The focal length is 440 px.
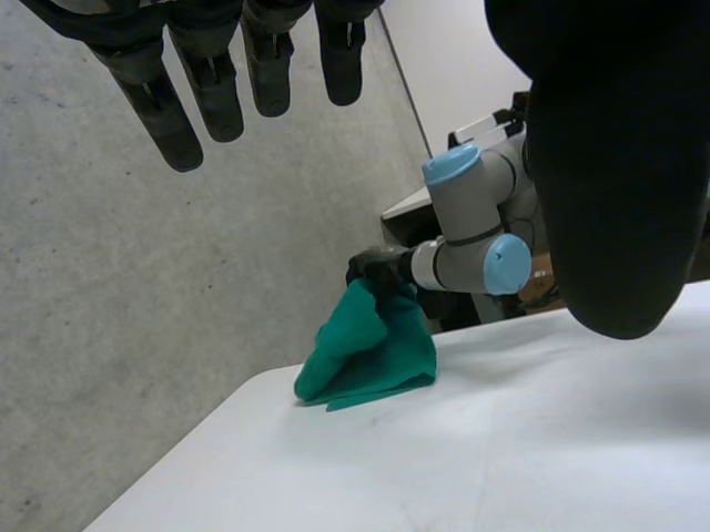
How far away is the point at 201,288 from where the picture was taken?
0.87 meters

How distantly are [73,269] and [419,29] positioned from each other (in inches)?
91.93

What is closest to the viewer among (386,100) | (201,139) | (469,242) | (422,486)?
(422,486)

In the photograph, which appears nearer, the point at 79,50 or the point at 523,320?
the point at 523,320

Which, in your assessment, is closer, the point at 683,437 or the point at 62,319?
the point at 683,437

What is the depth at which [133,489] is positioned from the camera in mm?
639

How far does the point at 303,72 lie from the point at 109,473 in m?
1.32

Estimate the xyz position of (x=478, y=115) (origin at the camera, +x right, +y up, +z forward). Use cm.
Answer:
(68.4, 86.1, 242.3)

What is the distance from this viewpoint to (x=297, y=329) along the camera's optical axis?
111.1 cm

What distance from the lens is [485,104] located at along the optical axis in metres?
2.39

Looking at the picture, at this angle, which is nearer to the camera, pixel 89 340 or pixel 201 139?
pixel 89 340

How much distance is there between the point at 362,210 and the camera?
1.62 meters

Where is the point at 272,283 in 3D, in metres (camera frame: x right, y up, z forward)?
(-0.205, -0.033, 1.069)

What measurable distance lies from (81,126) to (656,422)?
2.934 feet

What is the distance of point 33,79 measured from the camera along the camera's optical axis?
687mm

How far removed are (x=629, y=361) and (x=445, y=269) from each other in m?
0.22

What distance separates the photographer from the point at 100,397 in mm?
649

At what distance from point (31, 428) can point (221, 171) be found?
2.085 ft

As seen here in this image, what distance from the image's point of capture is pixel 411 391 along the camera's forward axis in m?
0.59

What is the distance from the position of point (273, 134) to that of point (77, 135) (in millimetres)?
588

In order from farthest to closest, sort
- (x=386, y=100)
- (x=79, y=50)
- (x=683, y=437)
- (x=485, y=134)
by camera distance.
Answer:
(x=386, y=100), (x=485, y=134), (x=79, y=50), (x=683, y=437)

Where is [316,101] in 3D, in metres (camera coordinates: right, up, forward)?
(-0.139, 0.595, 1.532)

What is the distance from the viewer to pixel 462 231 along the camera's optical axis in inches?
18.86
